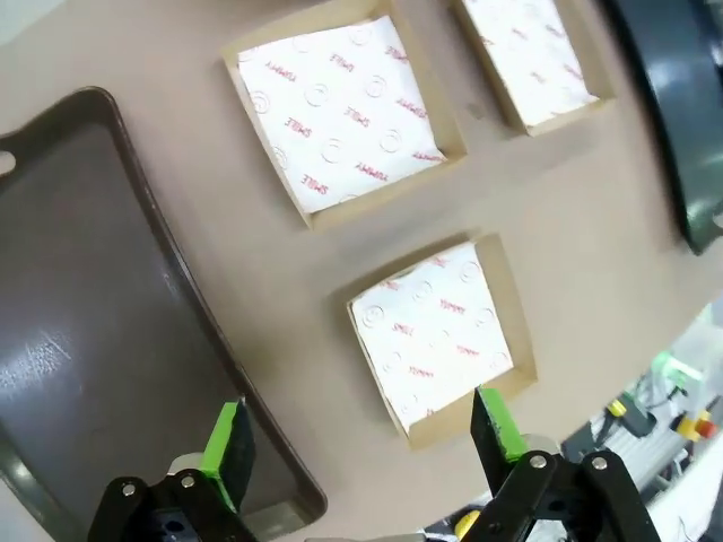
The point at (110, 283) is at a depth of 26.5 cm.
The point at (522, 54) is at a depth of 30.9 cm.
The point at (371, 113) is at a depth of 29.1 cm.
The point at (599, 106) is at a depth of 32.7 cm.
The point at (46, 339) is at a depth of 25.8 cm.
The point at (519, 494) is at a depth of 8.1 cm.
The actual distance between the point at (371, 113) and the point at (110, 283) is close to 23.4 cm.
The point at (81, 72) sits 23.6 cm from the camera.
